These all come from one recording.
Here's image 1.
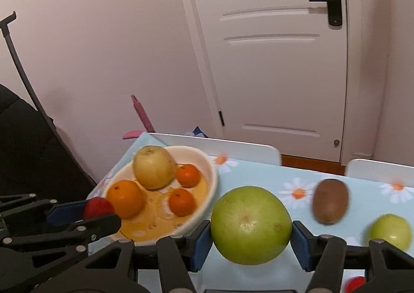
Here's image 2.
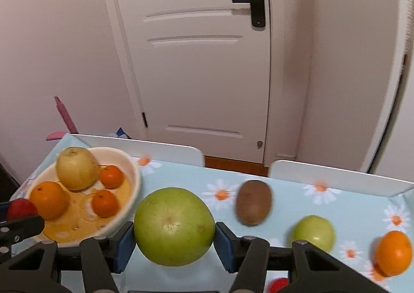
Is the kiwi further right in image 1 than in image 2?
Yes.
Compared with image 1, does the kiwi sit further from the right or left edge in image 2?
Right.
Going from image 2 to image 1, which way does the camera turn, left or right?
Left.
